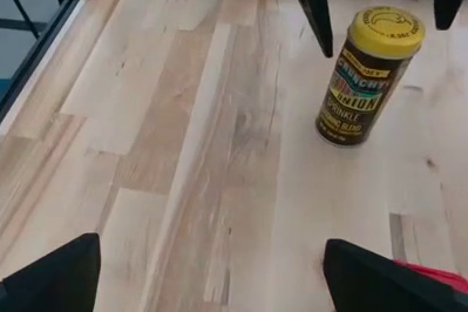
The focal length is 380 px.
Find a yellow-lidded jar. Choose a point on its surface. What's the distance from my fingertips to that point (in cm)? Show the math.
Where the fingertips would meet: at (215, 253), depth ≈ 10.9 cm
Yellow-lidded jar: at (386, 31), depth ≈ 25.9 cm
Forward = object depth − fingertip depth = 25.9 − 10.9 = 15.0 cm
Right of the fingertips ≈ 13.3 cm
Down from the fingertips ≈ -12.7 cm
Distance = √(forward² + right² + down²) = √(15.0² + 13.3² + (-12.7)²) = 23.7 cm
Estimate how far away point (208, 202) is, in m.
0.319
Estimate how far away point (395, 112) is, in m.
0.365
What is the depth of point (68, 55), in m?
0.435
